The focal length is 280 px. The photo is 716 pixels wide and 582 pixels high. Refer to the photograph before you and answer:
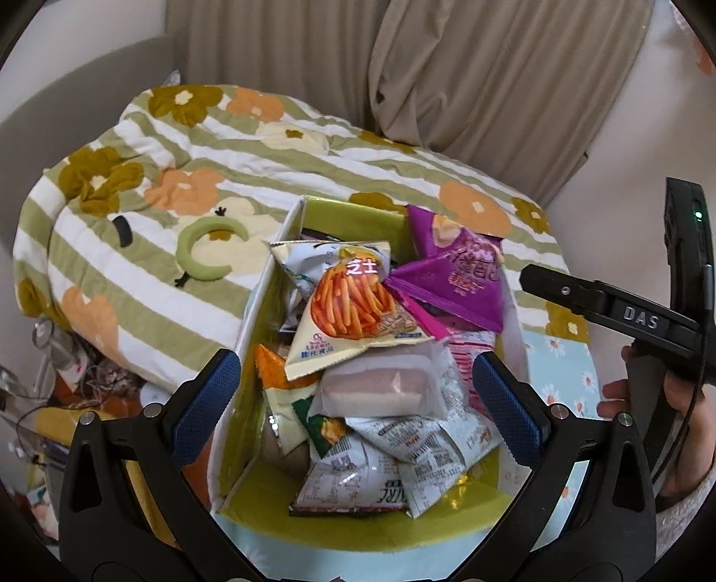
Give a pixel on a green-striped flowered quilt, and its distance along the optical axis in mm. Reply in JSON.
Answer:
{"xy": [179, 188], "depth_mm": 642}

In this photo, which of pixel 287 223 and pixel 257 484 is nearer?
pixel 257 484

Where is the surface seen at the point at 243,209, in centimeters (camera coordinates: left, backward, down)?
(29.6, -65.9, -16.7)

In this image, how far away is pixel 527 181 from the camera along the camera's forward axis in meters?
1.217

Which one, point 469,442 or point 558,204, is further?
point 558,204

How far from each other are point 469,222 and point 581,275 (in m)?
0.641

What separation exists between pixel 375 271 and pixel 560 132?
142.2 cm

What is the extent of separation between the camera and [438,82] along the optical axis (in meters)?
0.914

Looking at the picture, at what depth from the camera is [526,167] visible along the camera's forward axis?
1.170 metres

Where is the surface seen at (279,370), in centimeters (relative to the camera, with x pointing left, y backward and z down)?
(6.3, -20.6, 7.7)

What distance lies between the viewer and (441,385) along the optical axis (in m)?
0.183

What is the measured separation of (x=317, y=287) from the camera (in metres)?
0.194

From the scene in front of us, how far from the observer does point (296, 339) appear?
0.178 meters

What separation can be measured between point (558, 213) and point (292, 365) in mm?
1496

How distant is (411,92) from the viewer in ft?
3.016

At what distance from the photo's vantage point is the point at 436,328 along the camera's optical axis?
0.235 metres

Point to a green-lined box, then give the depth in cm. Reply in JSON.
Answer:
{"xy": [358, 215], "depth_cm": 30.1}

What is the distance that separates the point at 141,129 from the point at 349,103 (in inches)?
34.95

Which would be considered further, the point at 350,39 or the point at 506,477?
the point at 350,39

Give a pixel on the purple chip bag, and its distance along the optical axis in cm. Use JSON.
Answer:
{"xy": [452, 278], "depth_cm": 25.0}
